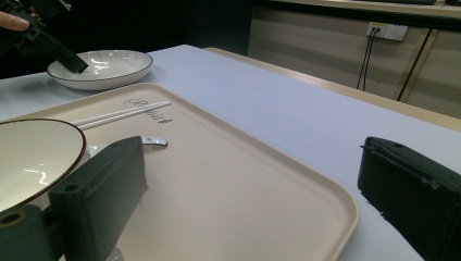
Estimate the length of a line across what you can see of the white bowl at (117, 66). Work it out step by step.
Physical span ≈ 17.1 cm
Edge pixels: (47, 70), (148, 70)
Apparent span = 148 − 47 = 101 px
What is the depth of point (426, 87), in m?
1.201
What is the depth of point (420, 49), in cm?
115.4
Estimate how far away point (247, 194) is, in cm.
22.2
